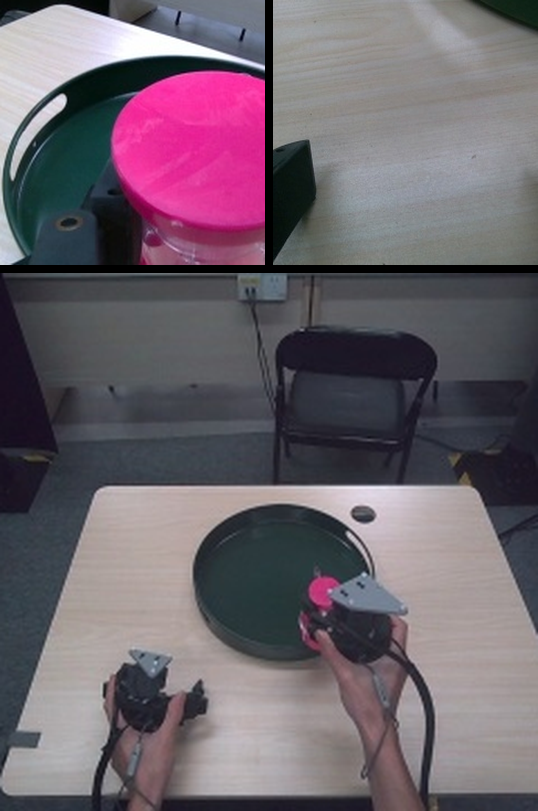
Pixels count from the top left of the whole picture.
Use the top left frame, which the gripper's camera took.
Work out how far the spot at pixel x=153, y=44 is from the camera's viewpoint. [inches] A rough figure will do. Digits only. 20
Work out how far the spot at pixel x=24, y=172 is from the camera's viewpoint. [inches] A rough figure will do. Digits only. 12
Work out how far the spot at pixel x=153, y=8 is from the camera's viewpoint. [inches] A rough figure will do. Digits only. 90
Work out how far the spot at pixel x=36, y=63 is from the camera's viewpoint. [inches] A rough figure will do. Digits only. 18
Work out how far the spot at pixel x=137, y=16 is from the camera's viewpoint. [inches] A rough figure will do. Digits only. 85
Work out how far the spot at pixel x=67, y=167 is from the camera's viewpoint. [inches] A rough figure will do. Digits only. 12
